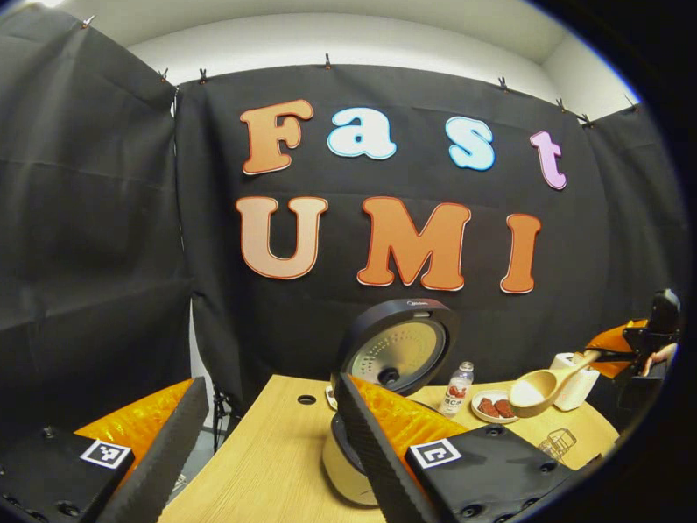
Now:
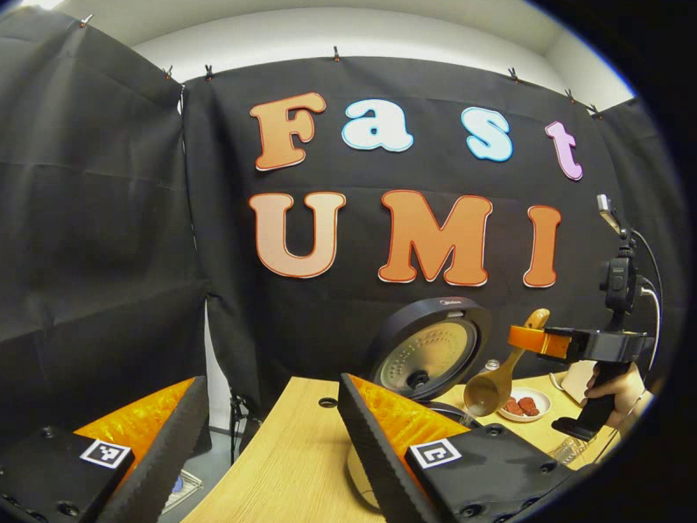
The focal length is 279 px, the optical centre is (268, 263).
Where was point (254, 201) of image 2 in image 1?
[240, 204]
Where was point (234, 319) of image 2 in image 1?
[218, 317]
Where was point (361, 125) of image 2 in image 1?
[346, 133]
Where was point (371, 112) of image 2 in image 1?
[357, 120]
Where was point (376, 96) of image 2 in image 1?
[362, 105]
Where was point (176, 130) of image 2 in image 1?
[168, 133]
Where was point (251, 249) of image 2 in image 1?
[236, 250]
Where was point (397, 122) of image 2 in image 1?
[381, 130]
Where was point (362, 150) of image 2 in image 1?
[346, 157]
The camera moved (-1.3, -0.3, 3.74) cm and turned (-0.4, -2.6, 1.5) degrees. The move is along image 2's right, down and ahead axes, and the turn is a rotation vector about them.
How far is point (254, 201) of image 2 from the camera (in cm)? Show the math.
Same point in image 1: (240, 204)
Lens distortion: too large to triangulate
Depth ≈ 95.3 cm
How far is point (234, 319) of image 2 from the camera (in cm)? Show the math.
Same point in image 1: (218, 317)
Lens distortion: too large to triangulate
Depth ≈ 108.1 cm
